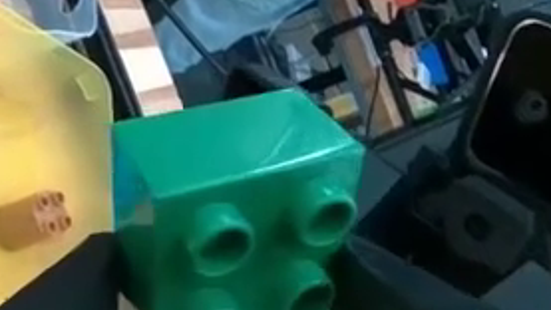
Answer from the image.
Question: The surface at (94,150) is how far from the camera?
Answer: roughly 17.6 in

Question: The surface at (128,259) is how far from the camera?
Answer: roughly 3.7 in

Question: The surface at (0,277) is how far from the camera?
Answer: roughly 15.5 in

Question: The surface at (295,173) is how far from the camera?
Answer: roughly 3.5 in

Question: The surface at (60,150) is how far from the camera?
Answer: roughly 18.2 in

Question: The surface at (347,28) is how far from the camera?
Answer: roughly 64.5 in

